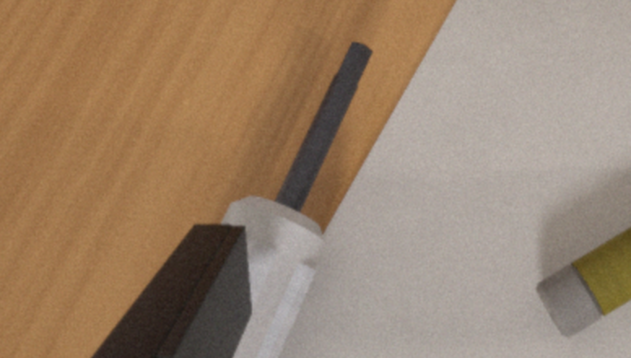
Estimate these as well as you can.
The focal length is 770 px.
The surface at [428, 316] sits 17.6 cm from the camera.
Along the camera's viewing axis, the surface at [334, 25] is 21.5 cm out.
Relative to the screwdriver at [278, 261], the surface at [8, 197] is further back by 5.9 cm.
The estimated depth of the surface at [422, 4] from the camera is 20.8 cm.
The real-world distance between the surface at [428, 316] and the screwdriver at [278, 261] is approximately 3.6 cm.
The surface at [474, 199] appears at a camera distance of 18.2 cm.
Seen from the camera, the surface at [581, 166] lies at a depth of 17.5 cm.
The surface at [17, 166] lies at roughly 23.2 cm from the camera.
